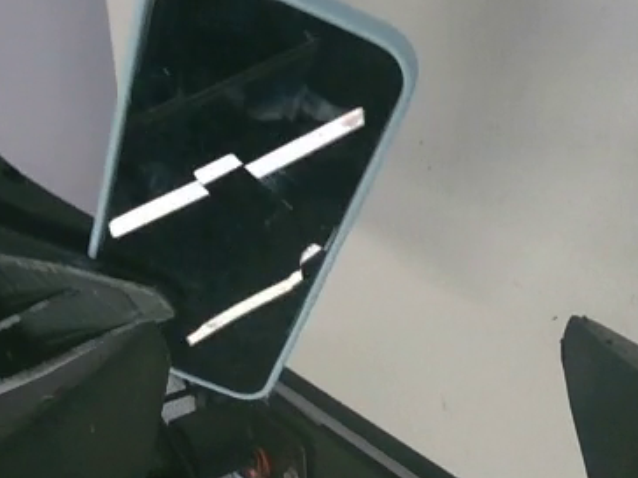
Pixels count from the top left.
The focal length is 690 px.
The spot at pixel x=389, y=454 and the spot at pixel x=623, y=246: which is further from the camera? The spot at pixel x=389, y=454.
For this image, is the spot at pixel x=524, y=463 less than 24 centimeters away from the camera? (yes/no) No.
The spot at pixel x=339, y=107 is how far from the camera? Approx. 19.4 centimeters.
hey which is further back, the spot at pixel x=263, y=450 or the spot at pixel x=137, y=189 The spot at pixel x=263, y=450.
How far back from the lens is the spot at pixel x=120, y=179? Approx. 22.7 centimeters.
